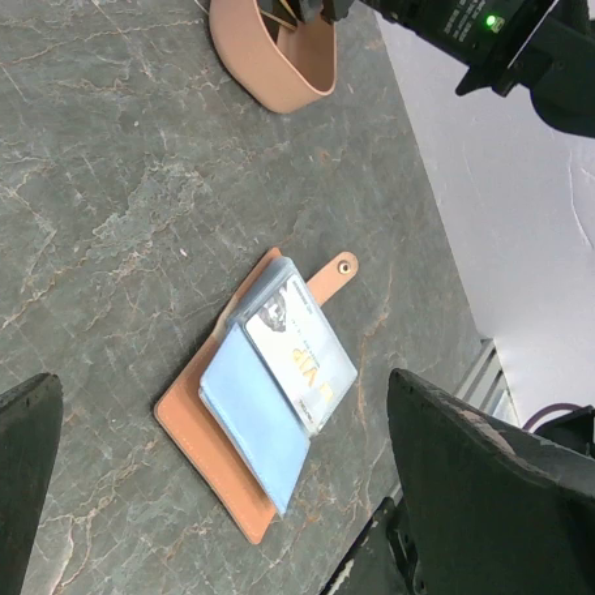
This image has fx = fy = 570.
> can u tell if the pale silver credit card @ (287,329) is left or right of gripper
Right
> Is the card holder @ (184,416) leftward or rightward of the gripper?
Left
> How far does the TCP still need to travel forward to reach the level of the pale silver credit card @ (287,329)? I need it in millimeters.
Roughly 129 millimeters
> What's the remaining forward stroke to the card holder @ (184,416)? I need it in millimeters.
Roughly 60 millimeters
